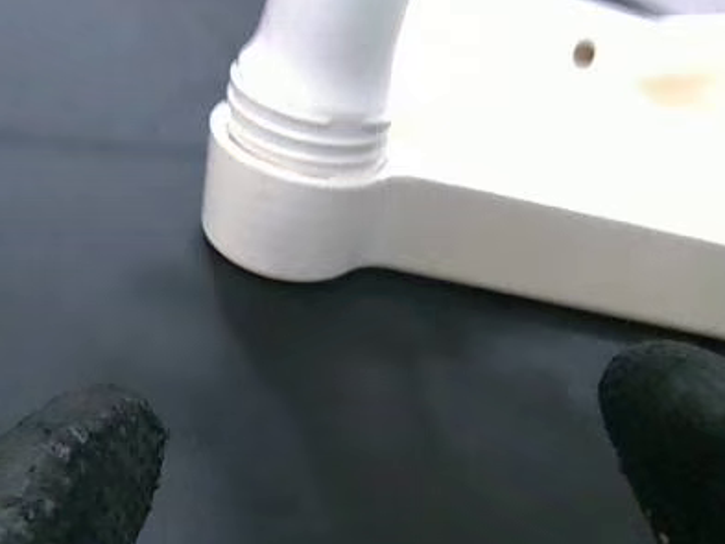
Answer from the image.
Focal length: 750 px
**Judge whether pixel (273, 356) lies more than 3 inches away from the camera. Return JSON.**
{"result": true}

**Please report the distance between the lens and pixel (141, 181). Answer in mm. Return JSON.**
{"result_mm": 195}

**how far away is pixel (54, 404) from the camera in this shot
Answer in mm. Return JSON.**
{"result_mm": 81}

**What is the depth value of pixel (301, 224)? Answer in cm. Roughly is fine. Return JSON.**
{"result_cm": 18}

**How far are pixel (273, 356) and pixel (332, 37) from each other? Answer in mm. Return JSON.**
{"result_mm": 68}

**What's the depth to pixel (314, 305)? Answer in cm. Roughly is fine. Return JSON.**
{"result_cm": 18}

